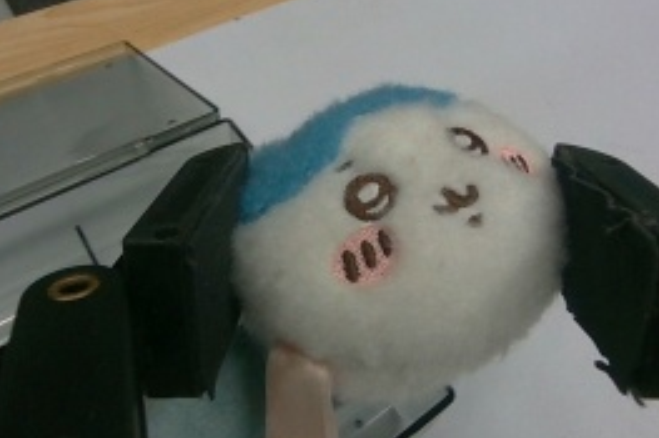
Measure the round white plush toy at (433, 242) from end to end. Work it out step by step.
Actual span ~ 4.8 cm
Edges: (236, 242), (560, 242)
Span in pixels = 560 - 236 = 324 px
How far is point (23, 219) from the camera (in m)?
0.178
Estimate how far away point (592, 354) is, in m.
0.200
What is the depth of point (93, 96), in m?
0.261
